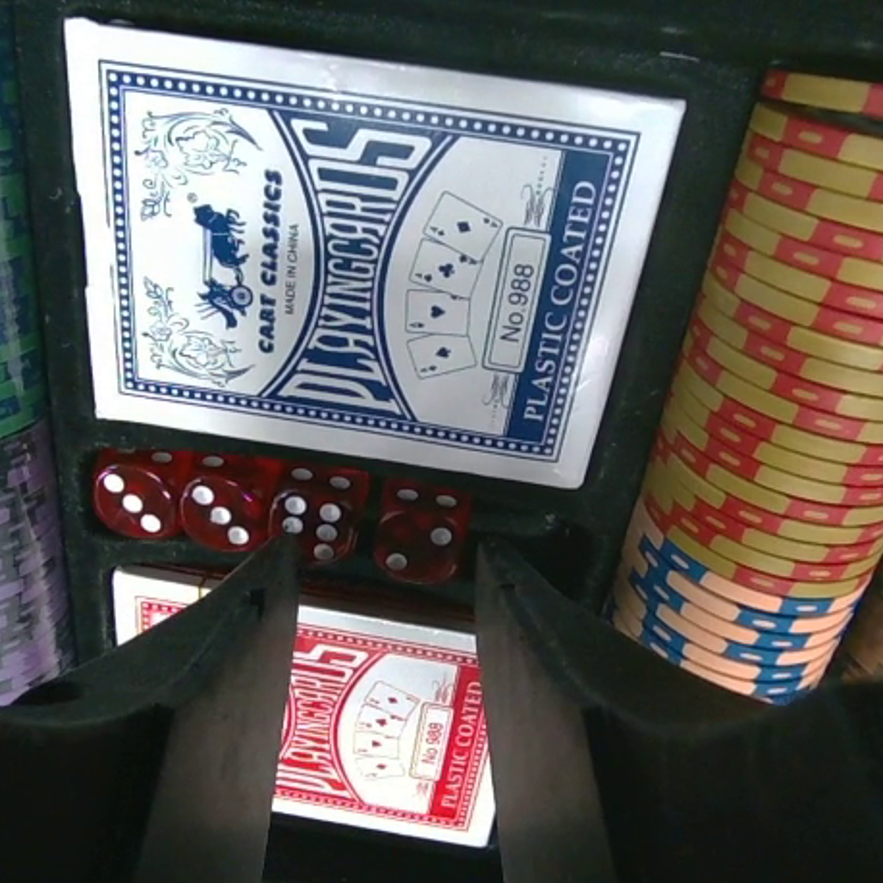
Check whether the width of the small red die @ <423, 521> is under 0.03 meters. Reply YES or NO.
YES
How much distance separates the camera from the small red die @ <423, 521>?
~0.142 meters
